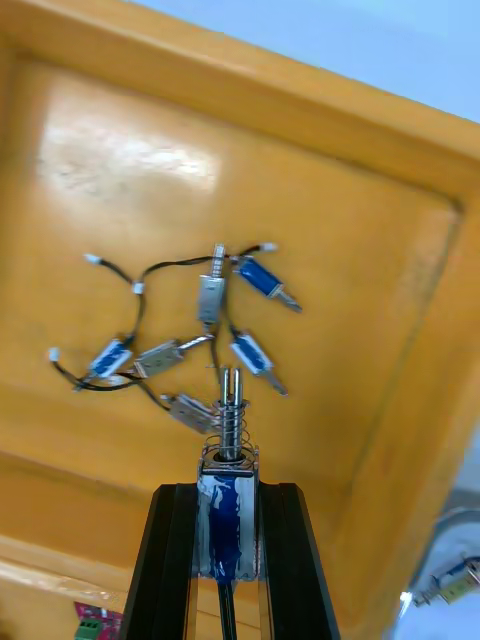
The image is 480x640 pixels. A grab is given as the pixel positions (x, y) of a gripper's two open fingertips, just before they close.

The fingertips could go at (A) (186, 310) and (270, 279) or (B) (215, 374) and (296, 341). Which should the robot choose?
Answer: B

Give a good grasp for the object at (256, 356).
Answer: [[233, 371], [275, 339]]

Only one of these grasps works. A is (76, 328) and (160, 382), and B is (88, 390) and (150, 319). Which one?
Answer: B

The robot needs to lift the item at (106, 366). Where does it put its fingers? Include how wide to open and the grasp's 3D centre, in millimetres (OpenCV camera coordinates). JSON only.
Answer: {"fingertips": [[112, 326], [117, 381]], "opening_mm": 39, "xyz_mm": [-80, 31, 271]}

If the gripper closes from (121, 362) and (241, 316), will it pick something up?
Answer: No

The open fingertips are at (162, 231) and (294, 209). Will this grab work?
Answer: No

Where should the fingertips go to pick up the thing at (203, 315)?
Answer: [[181, 284], [240, 308]]

